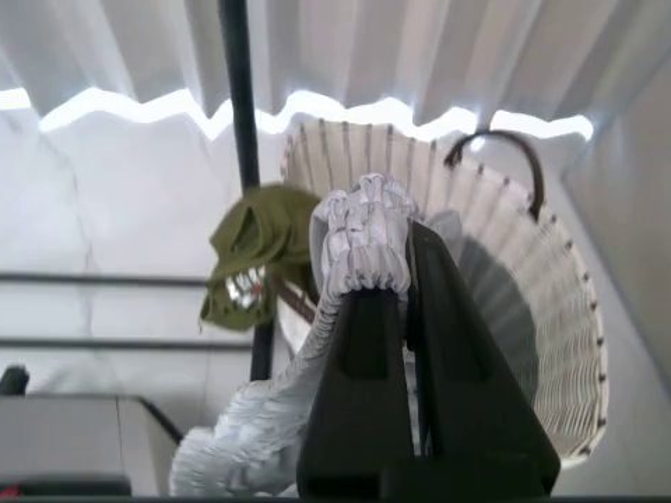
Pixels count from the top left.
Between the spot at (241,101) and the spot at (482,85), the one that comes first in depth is the spot at (241,101).
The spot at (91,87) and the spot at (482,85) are 1.07 meters apart.
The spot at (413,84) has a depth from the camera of 1.27 meters.
